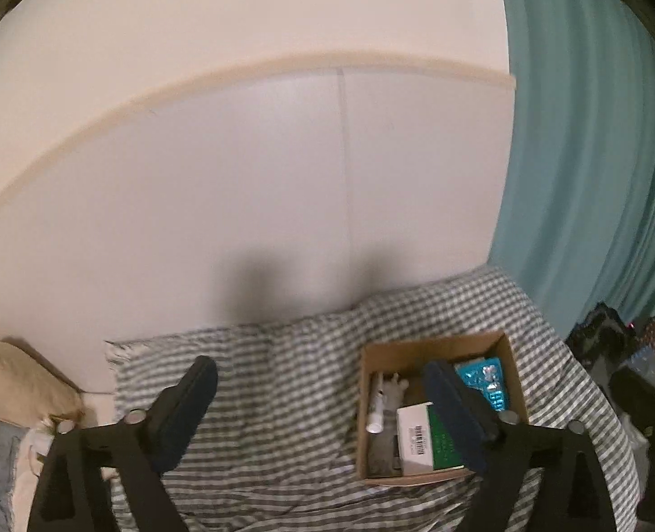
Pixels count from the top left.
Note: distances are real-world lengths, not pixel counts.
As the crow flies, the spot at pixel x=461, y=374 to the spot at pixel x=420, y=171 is 302mm.
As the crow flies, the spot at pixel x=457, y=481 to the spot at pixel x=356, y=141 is 485mm.
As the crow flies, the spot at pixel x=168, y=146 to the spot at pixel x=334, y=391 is 426mm.
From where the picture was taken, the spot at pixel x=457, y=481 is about 261mm away.
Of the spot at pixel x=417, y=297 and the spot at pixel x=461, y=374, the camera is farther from the spot at pixel x=417, y=297.
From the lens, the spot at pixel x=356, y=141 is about 351mm away.
